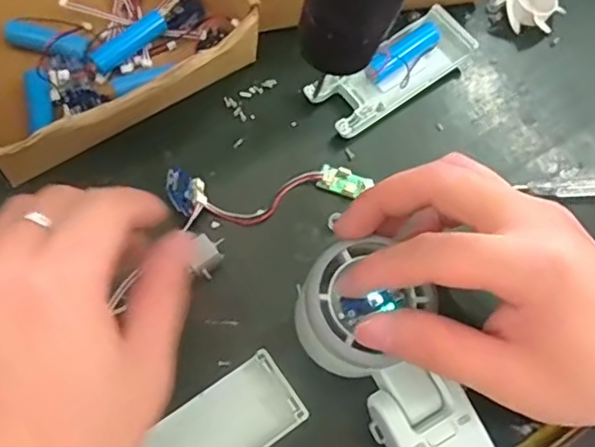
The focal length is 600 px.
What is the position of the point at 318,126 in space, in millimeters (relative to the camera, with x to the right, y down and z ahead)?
(12, -58, 360)

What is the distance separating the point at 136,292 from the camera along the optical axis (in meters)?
0.23

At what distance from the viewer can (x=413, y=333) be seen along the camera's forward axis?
0.795 ft

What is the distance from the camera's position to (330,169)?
343mm

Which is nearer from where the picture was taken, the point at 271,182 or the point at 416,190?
the point at 416,190

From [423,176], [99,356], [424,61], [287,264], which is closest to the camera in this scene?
[99,356]

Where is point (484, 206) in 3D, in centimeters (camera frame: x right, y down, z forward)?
(7.5, -0.7, 24.4)

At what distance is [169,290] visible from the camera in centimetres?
23.9

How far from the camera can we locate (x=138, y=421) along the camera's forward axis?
21.2 cm

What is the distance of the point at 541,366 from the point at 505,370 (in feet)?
0.04

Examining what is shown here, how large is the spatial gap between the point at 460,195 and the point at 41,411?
174 millimetres

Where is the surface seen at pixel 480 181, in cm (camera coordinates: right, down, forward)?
(7.4, -1.7, 24.9)

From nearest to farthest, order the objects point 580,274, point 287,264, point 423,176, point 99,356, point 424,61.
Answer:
1. point 99,356
2. point 580,274
3. point 423,176
4. point 287,264
5. point 424,61

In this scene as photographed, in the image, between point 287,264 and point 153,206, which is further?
point 287,264

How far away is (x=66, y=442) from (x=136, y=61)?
0.24 meters

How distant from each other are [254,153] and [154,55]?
8.8 centimetres

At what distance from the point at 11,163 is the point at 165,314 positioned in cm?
12.4

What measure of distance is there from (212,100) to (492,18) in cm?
19.2

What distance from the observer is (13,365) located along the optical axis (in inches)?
7.24

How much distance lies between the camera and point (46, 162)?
11.59 inches

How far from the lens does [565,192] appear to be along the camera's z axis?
1.145ft

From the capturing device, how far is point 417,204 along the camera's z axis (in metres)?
0.26

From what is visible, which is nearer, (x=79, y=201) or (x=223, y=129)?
(x=79, y=201)
